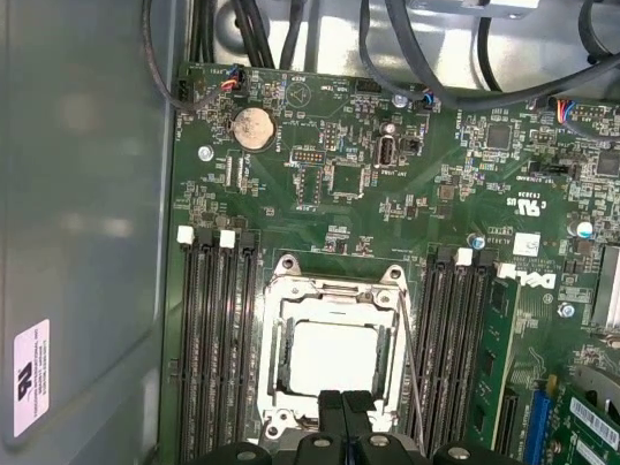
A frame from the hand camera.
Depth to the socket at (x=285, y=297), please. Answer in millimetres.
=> I'd estimate 238 millimetres.
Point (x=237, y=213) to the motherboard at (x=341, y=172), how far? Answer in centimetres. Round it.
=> Roughly 6 centimetres in a straight line.
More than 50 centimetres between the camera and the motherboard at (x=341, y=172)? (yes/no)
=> No
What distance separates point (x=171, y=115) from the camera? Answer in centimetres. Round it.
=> 23 centimetres.
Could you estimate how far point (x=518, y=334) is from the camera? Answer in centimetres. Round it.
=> Approximately 24 centimetres.
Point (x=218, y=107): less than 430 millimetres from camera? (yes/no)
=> Yes
